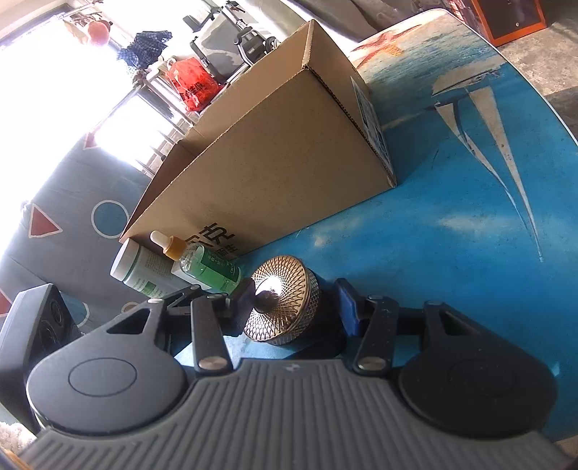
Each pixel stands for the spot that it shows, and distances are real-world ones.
### Next, the distance between point (360,159) and point (89,219). Answer in a sentence.
Taking depth into account, point (360,159) and point (89,219) are 149.3 centimeters apart.

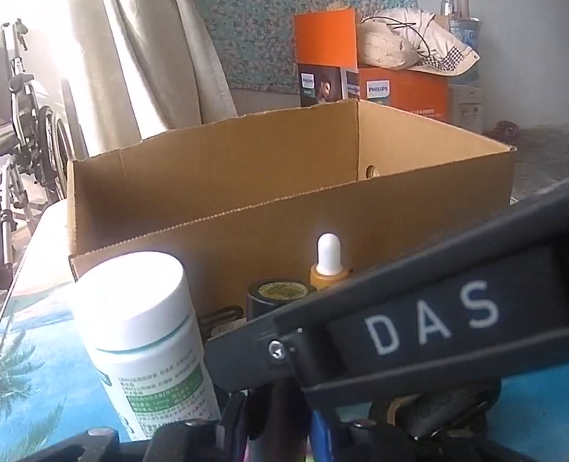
### Next, the distance between point (243,181) and point (537,125). Answer in a sentence.
Taking depth into account, point (243,181) and point (537,125) are 307.8 centimeters apart.

